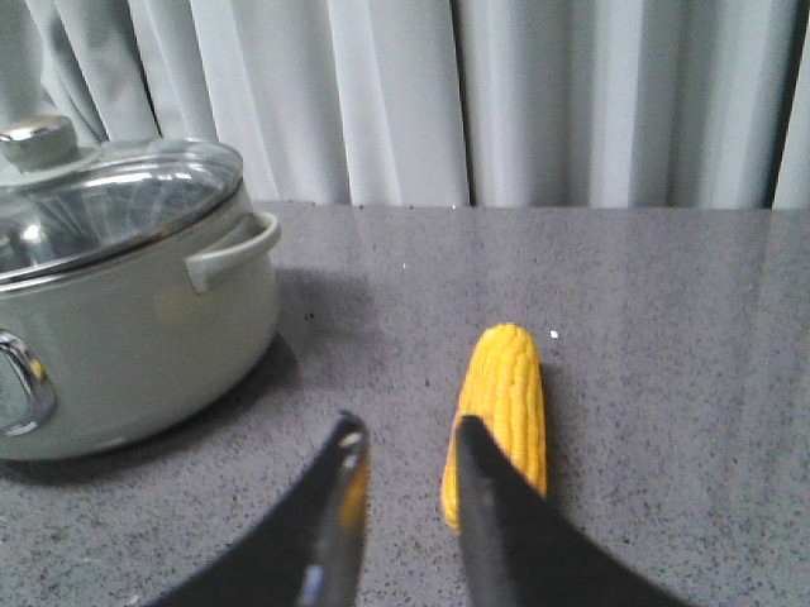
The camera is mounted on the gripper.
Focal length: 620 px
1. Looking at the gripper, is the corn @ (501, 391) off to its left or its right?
The corn @ (501, 391) lies to the gripper's right.
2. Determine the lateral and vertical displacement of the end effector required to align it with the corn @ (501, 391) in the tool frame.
In the gripper's own frame, pointing the fingers straight at the corn @ (501, 391) calls for a shift of 2 in right and 4 in down.
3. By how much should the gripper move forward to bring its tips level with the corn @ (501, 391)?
Only counting the approach direction, the corn @ (501, 391) is forward of the fingertip plane by 8 in.
